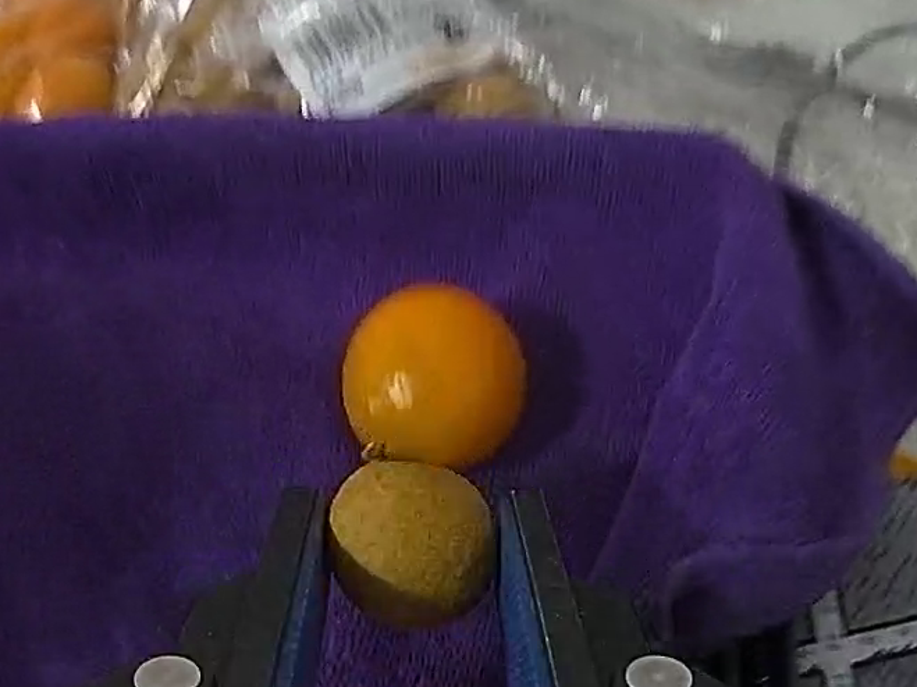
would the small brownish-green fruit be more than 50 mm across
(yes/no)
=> No
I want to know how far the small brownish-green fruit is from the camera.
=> 106 mm
